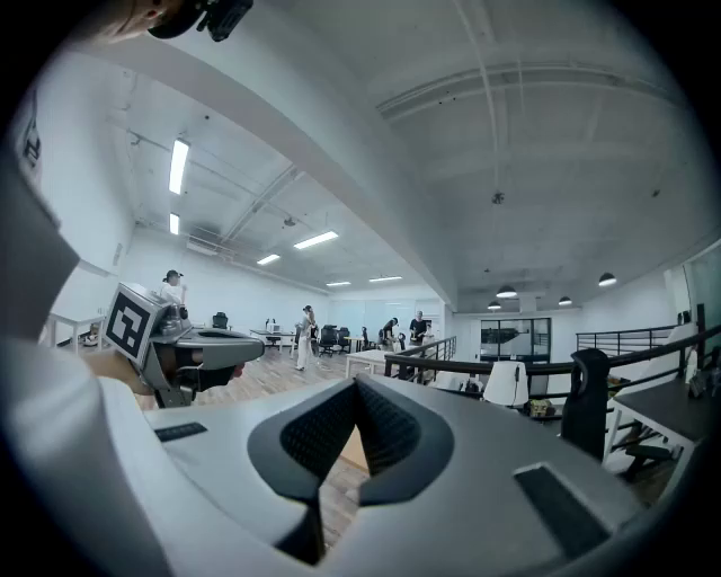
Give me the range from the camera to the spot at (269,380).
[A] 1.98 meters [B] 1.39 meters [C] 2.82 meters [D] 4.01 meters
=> [C] 2.82 meters
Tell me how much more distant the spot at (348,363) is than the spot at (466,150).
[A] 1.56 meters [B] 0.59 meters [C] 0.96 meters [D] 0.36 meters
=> [C] 0.96 meters
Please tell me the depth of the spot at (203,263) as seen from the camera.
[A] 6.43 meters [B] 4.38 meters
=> [B] 4.38 meters
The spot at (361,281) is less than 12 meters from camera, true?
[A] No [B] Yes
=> [B] Yes
